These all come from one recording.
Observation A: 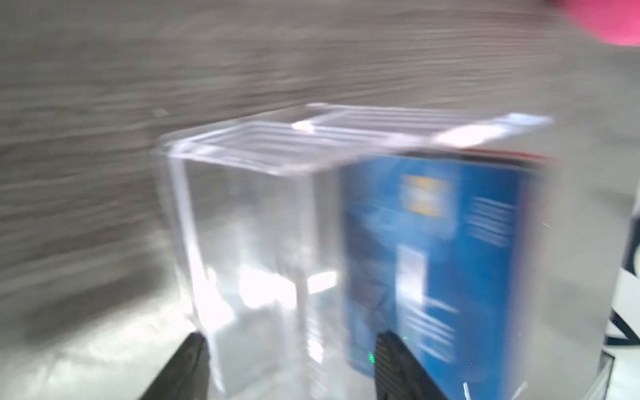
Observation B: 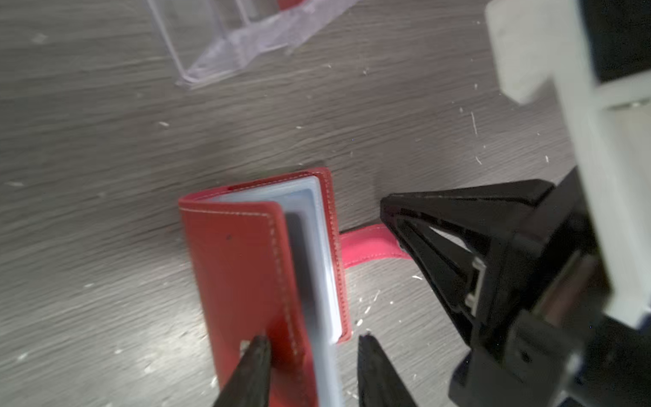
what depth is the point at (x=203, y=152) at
14.0 cm
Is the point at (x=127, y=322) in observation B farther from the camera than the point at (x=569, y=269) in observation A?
No
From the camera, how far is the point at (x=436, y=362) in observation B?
22.9 cm
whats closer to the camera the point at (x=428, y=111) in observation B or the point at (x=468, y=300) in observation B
The point at (x=468, y=300) in observation B
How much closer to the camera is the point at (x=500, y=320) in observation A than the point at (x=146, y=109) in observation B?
2.3 cm
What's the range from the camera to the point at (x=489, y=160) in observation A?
8.8 cm
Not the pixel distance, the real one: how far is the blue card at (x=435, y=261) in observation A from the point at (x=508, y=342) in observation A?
2.9 cm
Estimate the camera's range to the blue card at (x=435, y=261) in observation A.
10.6 cm
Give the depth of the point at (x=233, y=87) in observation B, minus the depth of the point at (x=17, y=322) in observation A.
6.0 cm
